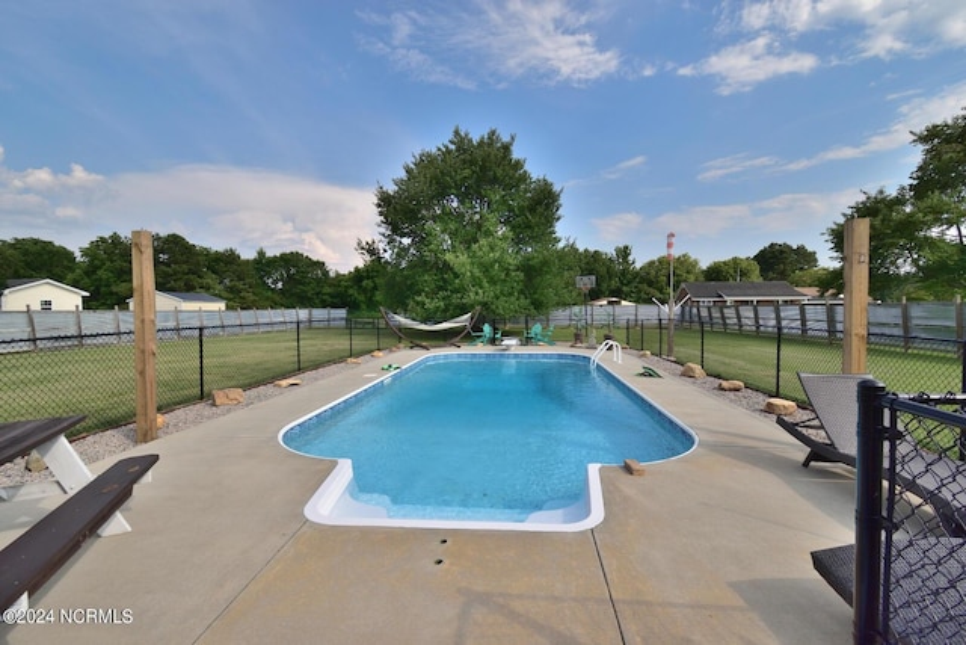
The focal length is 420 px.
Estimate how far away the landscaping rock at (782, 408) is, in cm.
505.1
